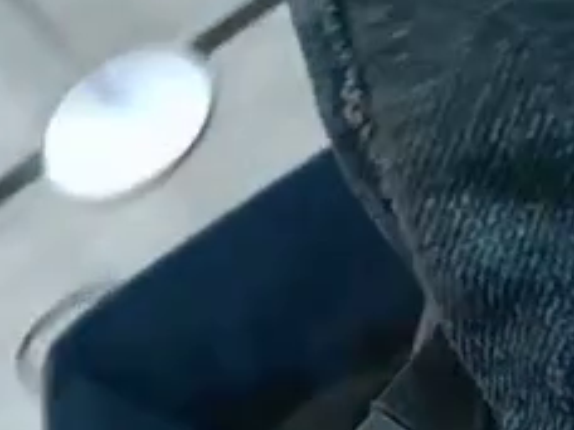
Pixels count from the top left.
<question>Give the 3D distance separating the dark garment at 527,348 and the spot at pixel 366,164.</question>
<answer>around 2.7 cm</answer>
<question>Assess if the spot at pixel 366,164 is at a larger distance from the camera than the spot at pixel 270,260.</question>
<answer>no</answer>
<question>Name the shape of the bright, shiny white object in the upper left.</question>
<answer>Round, appearing as an oval</answer>
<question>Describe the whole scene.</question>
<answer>A blurry close-up shows ribbed, blue-grey, denim-like fabric filling the right side, with a smooth navy blue shape beside it. On the left is a pale surface with a bright white disc crossed by a dark strip, and part of a curved outline shows lower down. A dark part that may belong to the gripper is at the bottom edge.</answer>
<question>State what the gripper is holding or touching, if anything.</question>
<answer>The dark part at the bottom edge, probably the gripper, seems to be touching the ribbed blue-grey fabric, though it isn't clear whether it is holding it.</answer>
